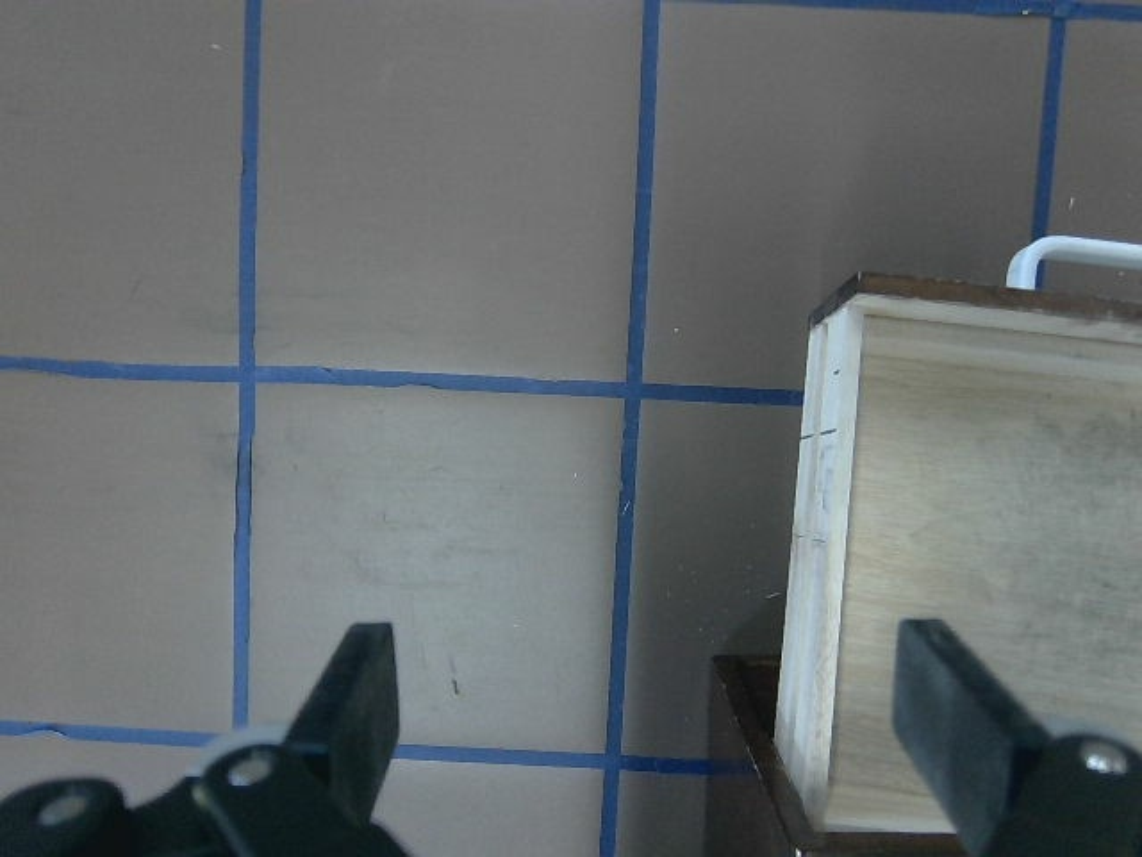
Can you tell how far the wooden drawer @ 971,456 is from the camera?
0.408 metres.
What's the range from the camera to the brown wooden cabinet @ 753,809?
0.382 metres.
